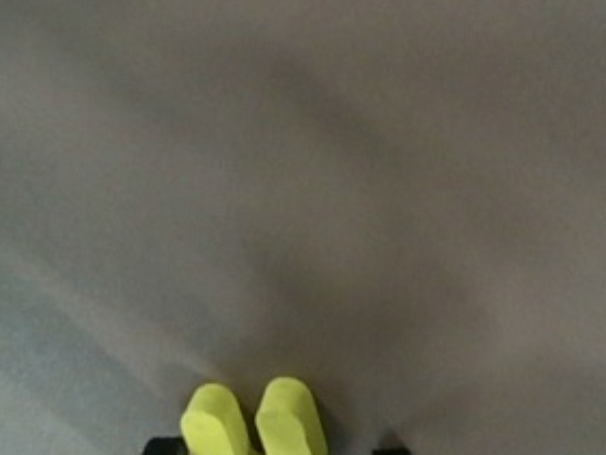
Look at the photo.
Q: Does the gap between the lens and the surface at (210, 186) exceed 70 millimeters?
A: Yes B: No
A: A
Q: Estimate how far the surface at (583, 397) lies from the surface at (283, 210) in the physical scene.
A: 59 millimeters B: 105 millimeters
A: A
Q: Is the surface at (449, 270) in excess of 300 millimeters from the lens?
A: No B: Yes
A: A
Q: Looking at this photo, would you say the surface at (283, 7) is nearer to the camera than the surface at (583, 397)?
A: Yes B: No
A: A
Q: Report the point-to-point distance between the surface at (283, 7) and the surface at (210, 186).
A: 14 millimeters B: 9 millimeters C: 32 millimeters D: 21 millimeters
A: C
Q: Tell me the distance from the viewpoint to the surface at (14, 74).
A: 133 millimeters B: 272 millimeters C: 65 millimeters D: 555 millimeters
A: A
